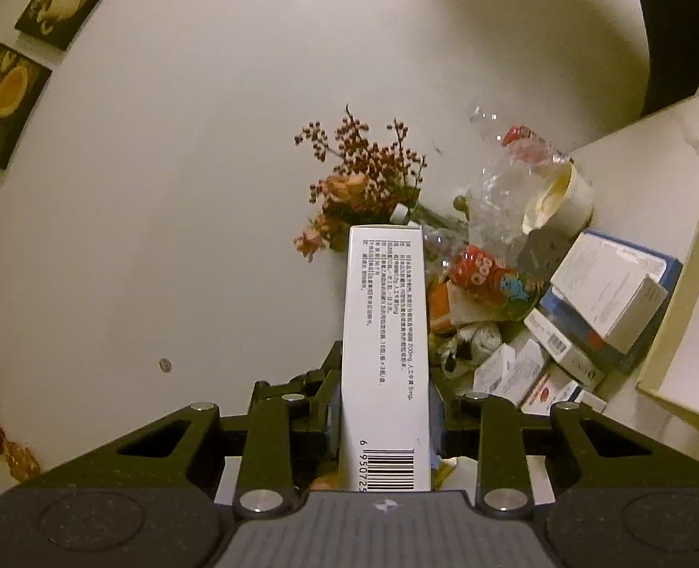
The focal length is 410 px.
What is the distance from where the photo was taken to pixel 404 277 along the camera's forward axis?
0.142m

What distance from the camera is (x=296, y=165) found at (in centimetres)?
76.5

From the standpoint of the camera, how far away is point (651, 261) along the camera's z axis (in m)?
0.290

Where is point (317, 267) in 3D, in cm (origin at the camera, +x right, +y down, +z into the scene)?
(-6.1, -3.1, 78.5)

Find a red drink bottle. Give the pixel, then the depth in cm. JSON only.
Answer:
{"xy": [487, 277], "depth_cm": 50.9}

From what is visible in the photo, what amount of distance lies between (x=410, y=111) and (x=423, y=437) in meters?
0.752

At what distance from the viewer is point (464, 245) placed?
21.01 inches

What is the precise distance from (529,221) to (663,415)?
0.379 meters

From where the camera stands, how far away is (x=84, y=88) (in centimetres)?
75.9

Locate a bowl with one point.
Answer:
(559, 199)

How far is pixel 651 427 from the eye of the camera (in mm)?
231

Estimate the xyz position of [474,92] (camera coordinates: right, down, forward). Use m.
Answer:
(0.245, -0.385, 0.747)

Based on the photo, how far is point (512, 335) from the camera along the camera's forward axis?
0.552m

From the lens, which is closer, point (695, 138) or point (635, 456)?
point (635, 456)

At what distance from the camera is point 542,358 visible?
14.49 inches

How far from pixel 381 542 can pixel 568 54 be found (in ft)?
3.252

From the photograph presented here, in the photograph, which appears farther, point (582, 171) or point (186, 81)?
point (186, 81)

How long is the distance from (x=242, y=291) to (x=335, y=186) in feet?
1.025

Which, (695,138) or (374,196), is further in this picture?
(374,196)
